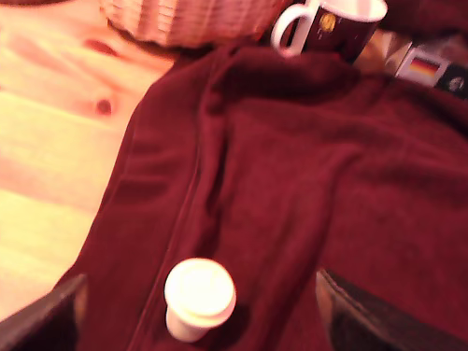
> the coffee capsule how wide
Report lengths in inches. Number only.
1.4
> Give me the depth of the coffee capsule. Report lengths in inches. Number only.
8.4
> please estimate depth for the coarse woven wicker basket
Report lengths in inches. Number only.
15.2
